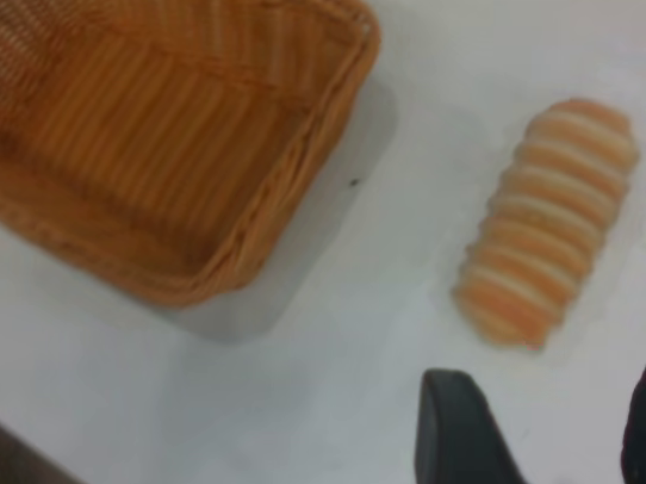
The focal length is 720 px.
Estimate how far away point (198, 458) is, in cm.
42.9
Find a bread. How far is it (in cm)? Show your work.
Pixel: (548, 237)
Endpoints: (489, 339), (604, 105)
Apparent size = √((604 − 489)² + (339 − 105)²) = 261 px
True size ≈ 15.0 cm
Distance from the camera = focal length × true size / apparent size = 720 × 15.0 / 261 = 41.4 cm
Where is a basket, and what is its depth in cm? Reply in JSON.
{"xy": [182, 291], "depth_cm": 36.5}
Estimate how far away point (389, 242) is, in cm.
44.7
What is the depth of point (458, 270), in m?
0.408
